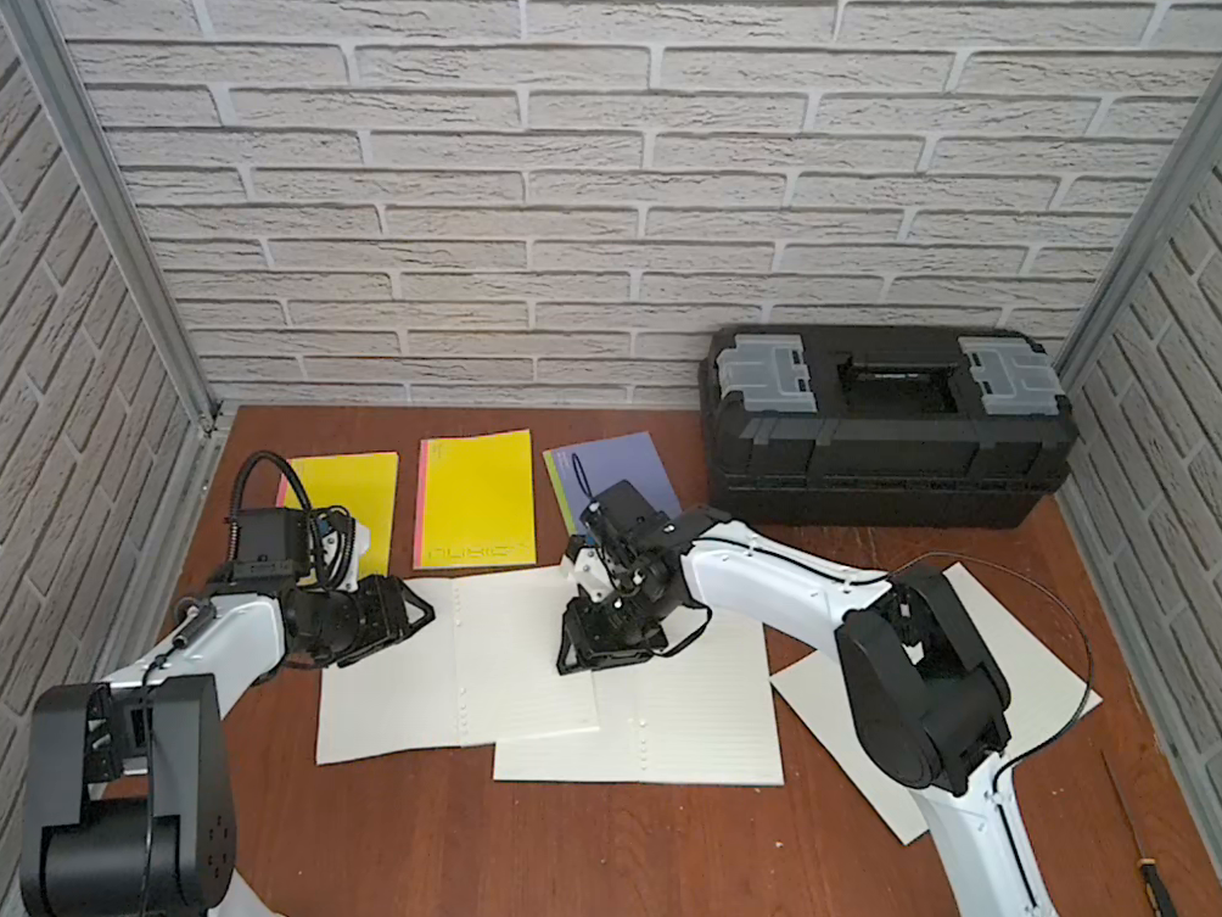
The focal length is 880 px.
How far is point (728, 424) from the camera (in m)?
1.00
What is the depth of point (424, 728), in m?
0.96
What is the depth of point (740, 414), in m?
0.99
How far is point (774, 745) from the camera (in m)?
0.92
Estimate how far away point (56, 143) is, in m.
0.93
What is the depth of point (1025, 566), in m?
1.08
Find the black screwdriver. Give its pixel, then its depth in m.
(1155, 888), 0.831 m
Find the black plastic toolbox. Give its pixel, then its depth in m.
(806, 425), 0.987 m
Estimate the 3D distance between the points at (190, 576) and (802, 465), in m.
0.73
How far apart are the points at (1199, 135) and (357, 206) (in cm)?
92.4
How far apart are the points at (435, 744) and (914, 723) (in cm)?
52.2
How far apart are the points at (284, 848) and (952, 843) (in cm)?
60.9
